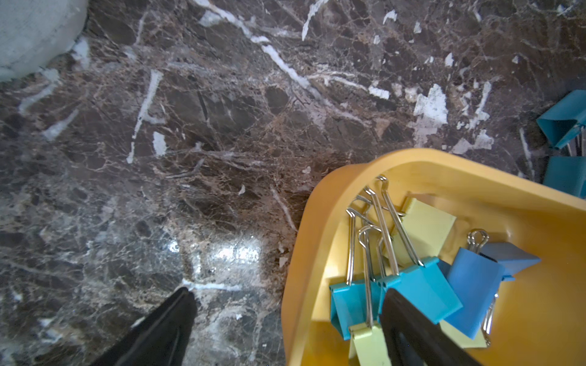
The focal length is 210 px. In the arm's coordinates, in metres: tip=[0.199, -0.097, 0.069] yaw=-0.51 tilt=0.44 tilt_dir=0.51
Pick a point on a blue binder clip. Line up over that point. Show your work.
Blue binder clip: at (475, 276)
Where the gripper would land: (288, 297)
Offset right in the picture ≈ 0.133 m
Offset up in the picture ≈ -0.015 m (measured parallel to the ground, though from here the point appears above the landing spot)
Picture right, in the arm's axes = (cos(yaw), sin(yaw)) = (cos(-0.51), sin(-0.51)) = (0.873, -0.488)
Picture up, in the arm's axes = (-sin(yaw), cos(yaw)) = (0.488, 0.873)
Move = offset right · picture right + offset up · picture up = 0.133 · (0.873, -0.488) + (-0.015) · (0.488, 0.873) = (0.109, -0.078) m
Goal = tip + move = (0.199, -0.097) + (0.109, -0.078) = (0.308, -0.175) m
Length of the move = √(0.109² + (-0.078)²) = 0.134 m
Already lined up (within 0.02 m)? 0.134 ≥ 0.02, so no
